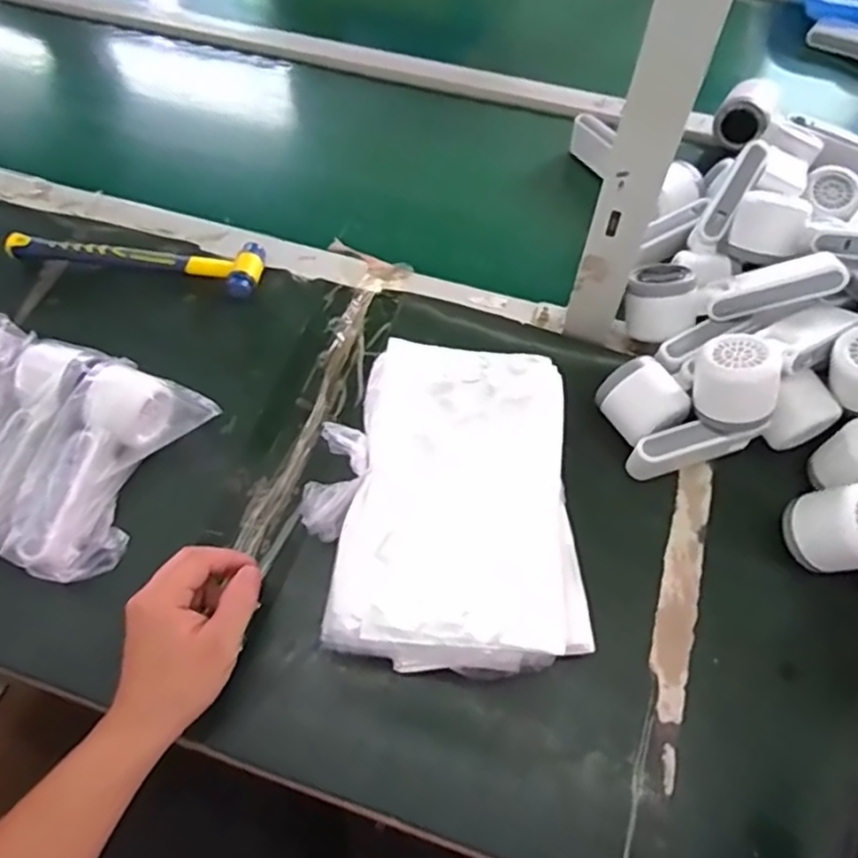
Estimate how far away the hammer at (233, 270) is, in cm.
66.6
